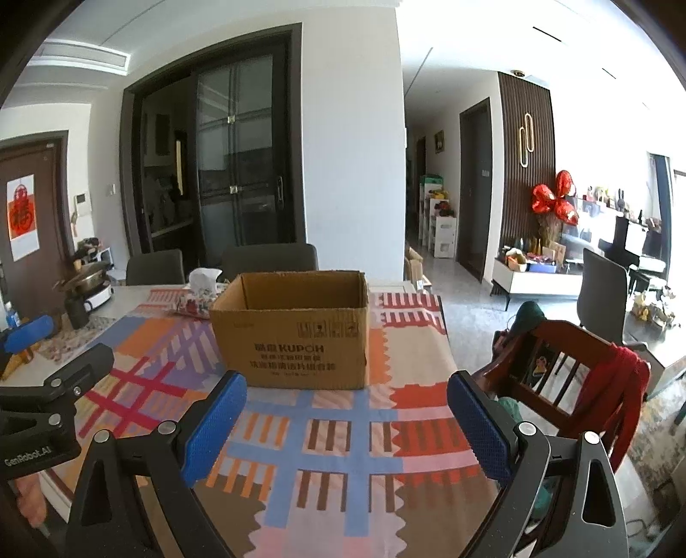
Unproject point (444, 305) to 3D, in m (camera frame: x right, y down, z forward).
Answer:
(0.885, 0.090, 2.297)

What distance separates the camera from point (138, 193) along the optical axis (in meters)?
1.557

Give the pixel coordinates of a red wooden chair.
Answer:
(566,377)

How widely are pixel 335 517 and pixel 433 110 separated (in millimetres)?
4542

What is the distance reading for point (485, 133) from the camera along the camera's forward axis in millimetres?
2275

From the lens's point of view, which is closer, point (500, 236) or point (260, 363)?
point (260, 363)

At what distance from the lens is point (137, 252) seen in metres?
1.681

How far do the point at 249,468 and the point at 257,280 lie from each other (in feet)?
1.071

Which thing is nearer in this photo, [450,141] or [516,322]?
[516,322]

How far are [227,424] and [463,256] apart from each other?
372.6 centimetres

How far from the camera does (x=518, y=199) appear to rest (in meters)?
2.025

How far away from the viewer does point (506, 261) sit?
204.9 centimetres

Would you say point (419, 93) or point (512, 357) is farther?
point (419, 93)

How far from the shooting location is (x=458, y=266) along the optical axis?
329.0cm

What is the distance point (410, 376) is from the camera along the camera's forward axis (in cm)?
42.8

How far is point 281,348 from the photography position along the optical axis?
1.201 ft

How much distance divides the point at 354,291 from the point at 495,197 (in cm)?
247.0

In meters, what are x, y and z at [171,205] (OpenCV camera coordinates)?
(-2.239, -1.144, 2.694)
